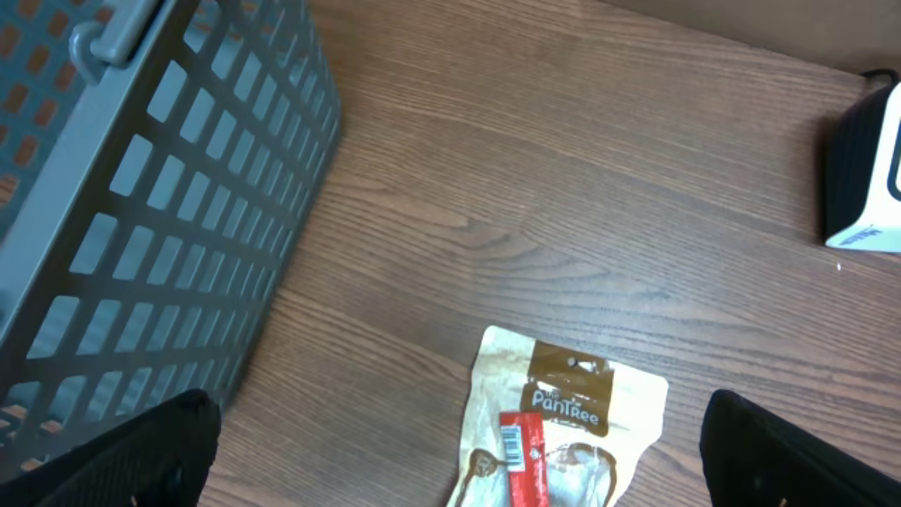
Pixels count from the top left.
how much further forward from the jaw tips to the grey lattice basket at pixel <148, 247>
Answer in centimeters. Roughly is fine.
12 cm
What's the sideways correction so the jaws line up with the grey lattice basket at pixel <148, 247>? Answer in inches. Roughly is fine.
6 in to the left
